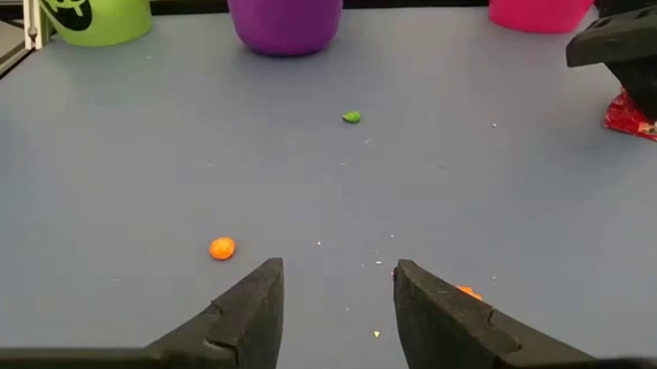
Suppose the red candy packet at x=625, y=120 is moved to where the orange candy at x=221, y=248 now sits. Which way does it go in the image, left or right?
left
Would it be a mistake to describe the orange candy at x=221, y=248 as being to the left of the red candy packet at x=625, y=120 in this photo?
no
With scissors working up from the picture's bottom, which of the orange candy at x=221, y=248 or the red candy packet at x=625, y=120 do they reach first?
the orange candy
